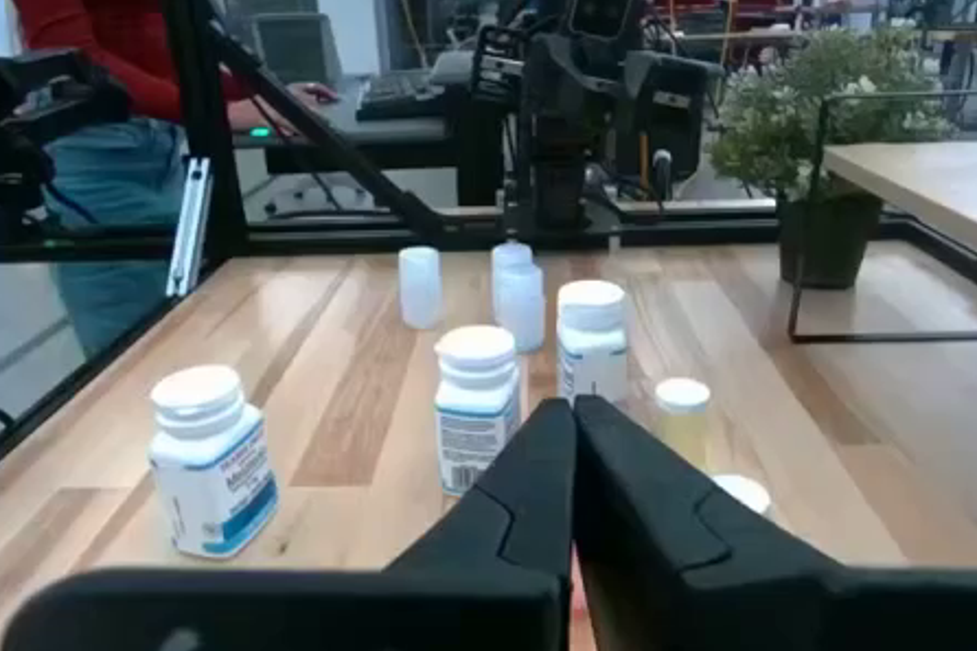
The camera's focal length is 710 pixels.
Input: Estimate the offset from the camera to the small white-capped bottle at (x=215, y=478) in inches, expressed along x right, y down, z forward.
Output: (-5.3, 3.1, 13.1)
